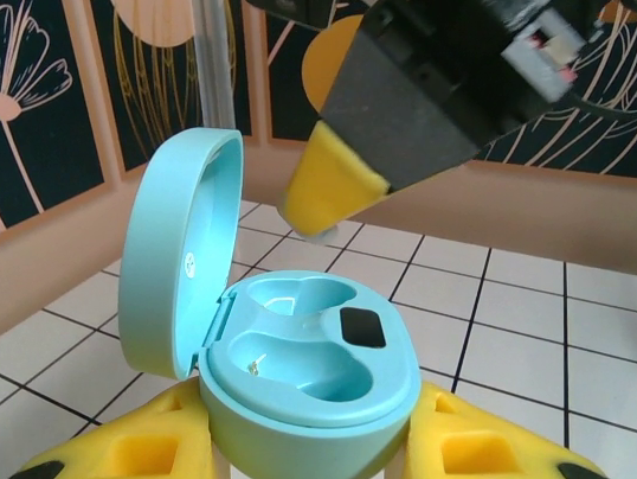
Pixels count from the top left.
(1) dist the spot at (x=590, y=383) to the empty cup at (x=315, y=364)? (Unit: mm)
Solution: 490 mm
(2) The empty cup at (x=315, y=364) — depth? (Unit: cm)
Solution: 8.8 cm
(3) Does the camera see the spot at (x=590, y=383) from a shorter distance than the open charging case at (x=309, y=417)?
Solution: No
